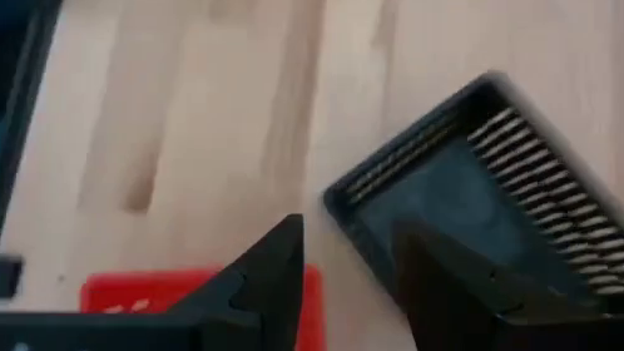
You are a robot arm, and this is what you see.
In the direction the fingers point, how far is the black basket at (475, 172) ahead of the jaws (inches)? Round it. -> 5
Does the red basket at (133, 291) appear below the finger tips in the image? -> yes
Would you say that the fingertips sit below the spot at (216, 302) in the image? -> no
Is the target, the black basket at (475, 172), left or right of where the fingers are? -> right
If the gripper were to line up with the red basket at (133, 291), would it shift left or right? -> left
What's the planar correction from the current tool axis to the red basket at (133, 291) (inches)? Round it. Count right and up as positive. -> -4, -3
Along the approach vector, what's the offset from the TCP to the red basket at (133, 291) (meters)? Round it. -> 0.07
